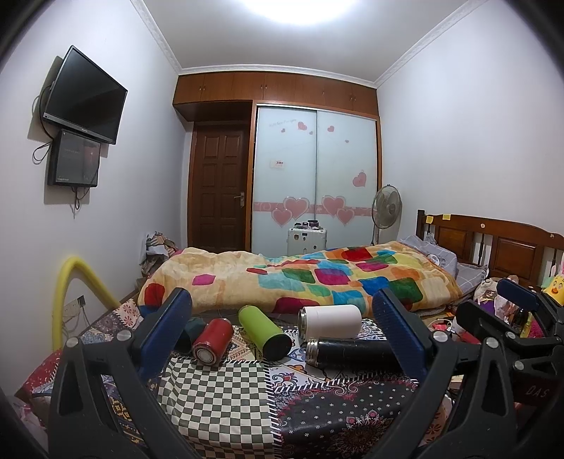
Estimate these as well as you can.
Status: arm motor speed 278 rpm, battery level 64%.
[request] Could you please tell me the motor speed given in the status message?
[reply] 278 rpm.
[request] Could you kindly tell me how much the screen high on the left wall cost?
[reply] I'm sorry, but I can't tell the price of the screen from the photo.
[request] Which sits in front relative to the camera, the colourful blanket at [299, 278] or the long black flask at [349, 354]?
[reply] long black flask
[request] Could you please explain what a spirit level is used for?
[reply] A spirit level is used to check whether a surface is perfectly horizontal or vertical.
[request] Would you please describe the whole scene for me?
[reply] This is a bedroom with pale walls, a brown door and a wardrobe decorated with hearts. A bright patchwork cover lies across the bed, and several cylindrical containers rest on patterned cloth in front of it. Black gripper parts are visible at the edges of the view.
[request] the red cup at [213, 340] vs the white cup at [330, 321], which is further away
[reply] white cup
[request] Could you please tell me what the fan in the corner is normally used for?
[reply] A fan is normally used to move air around and help people feel cooler.
